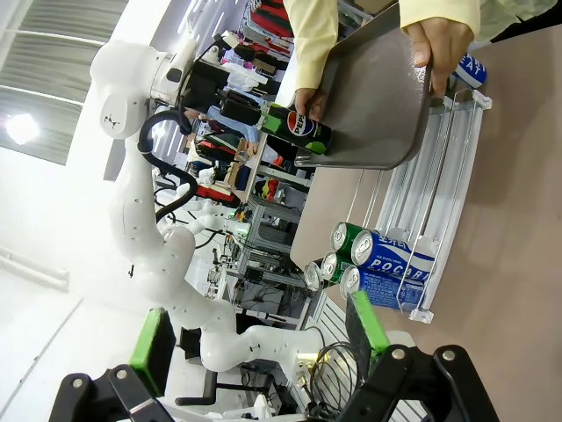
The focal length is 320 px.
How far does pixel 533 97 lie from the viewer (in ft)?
1.270

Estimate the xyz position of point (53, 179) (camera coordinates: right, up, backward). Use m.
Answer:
(-3.055, 0.559, -3.646)

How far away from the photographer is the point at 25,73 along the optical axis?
3.287m

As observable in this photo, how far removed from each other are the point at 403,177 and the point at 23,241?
4.901 meters

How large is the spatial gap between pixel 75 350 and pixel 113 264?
53.88 inches

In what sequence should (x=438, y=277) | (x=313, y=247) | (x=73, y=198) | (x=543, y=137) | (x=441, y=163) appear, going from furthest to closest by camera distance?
(x=73, y=198) > (x=313, y=247) > (x=441, y=163) > (x=438, y=277) > (x=543, y=137)

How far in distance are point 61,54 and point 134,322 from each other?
3.964m

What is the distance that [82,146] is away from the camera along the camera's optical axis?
369.6 centimetres

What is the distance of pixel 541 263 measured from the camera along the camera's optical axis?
326 millimetres

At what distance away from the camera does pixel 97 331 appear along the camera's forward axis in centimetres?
342.7

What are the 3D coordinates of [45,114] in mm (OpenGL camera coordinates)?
(-3242, 1488, -3514)

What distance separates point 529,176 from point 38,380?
3.696 meters

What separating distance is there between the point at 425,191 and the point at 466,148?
0.462ft

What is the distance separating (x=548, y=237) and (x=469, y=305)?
0.186m

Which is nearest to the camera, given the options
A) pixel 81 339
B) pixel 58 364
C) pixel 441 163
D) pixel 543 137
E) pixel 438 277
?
pixel 543 137

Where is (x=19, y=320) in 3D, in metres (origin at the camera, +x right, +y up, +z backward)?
(-3.123, -1.220, -2.876)

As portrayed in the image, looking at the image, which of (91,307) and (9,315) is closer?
(9,315)

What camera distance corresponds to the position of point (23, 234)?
3.599 m

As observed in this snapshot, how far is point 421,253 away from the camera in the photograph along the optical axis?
539mm

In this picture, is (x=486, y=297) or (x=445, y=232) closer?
(x=486, y=297)

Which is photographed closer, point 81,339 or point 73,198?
point 81,339

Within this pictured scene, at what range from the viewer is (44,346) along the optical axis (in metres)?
2.705

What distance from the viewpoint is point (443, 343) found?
49.0 centimetres
